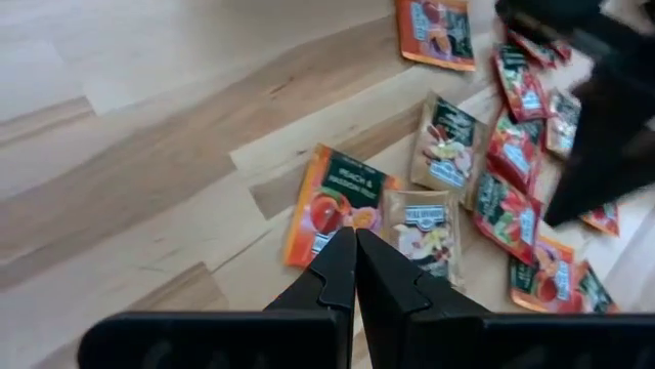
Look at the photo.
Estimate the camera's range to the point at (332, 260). Depth: 79 mm.
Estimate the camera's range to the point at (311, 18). Depth: 230 mm.
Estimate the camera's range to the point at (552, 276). Depth: 296 mm.
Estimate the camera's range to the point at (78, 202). Depth: 156 mm.
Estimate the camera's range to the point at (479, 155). Depth: 284 mm.
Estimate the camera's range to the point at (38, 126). Depth: 153 mm.
